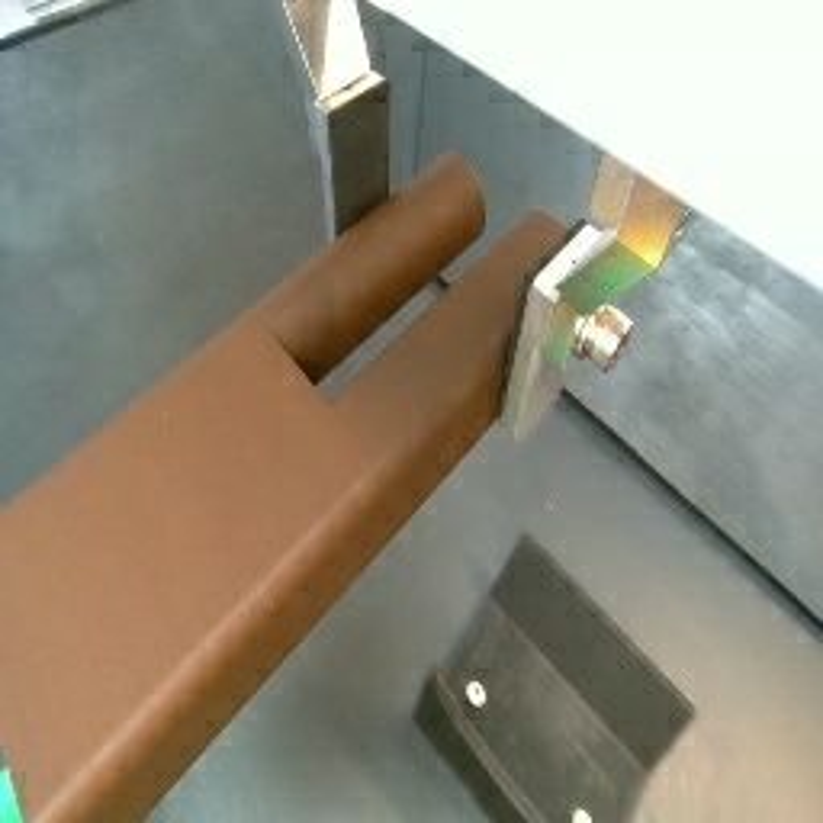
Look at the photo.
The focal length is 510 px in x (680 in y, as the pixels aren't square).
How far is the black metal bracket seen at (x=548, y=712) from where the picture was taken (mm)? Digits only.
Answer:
303
